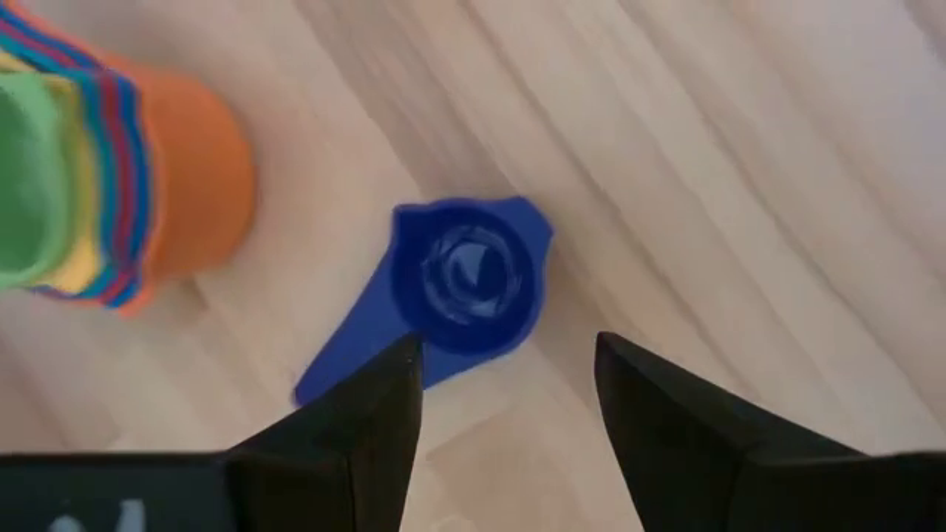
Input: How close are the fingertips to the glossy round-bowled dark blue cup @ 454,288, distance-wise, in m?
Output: Distance is 0.061 m.
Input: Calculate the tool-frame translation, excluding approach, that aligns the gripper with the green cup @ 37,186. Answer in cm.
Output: Go 13.1 cm left and 3.0 cm up.
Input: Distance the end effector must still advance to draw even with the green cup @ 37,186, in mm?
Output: 36 mm forward.
